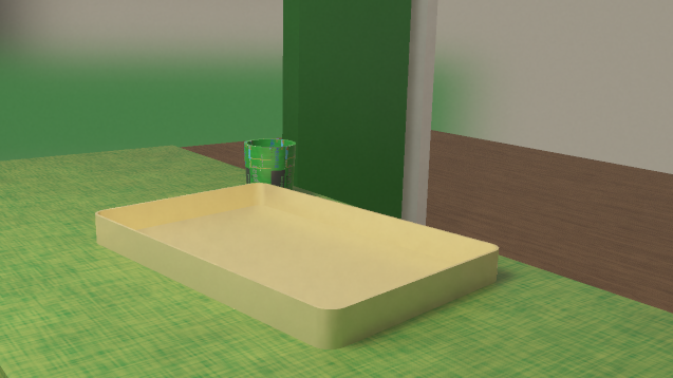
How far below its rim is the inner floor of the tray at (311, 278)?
30mm
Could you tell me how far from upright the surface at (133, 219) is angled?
0 degrees
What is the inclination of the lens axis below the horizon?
13 degrees
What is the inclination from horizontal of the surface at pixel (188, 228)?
0 degrees
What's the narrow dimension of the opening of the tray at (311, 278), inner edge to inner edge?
238mm
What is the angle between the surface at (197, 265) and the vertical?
0 degrees
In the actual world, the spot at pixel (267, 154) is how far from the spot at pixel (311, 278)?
300mm
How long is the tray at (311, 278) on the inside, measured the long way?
372mm
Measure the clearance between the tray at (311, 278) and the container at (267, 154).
11mm
